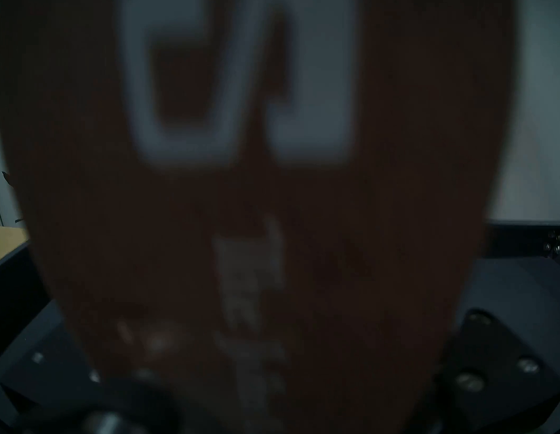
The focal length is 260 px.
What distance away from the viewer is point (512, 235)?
0.287 meters

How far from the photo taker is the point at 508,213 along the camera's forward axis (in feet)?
4.355

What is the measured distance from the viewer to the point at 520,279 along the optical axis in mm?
264

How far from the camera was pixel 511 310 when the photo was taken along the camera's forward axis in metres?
0.223
